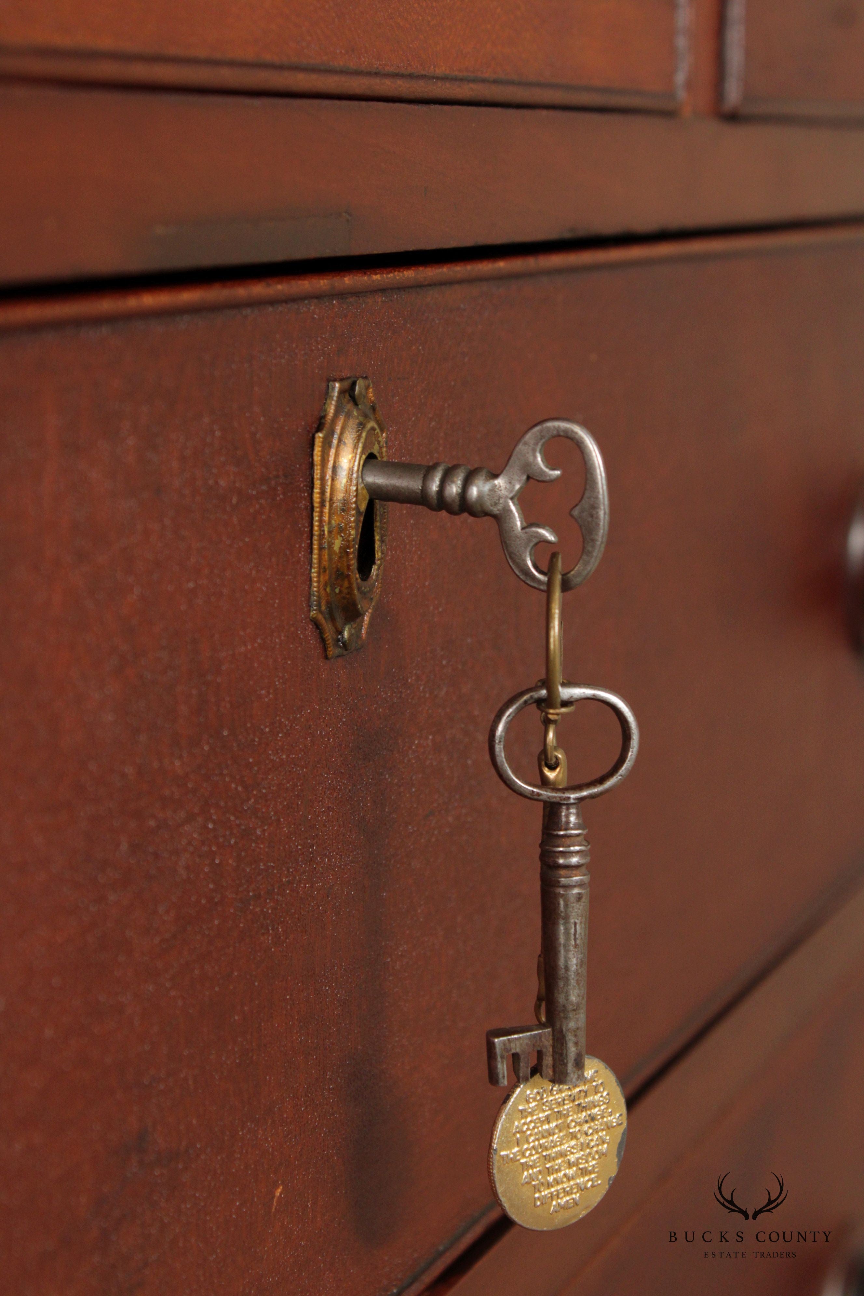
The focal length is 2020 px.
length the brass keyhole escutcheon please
In real life, the brass keyhole escutcheon is about 47mm long.
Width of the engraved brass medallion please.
The width across the engraved brass medallion works out to 33mm.
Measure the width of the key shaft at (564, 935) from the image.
From the image, the width of the key shaft at (564, 935) is estimated at 8mm.
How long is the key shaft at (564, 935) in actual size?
Based on the photo, the length of the key shaft at (564, 935) is estimated at 49mm.
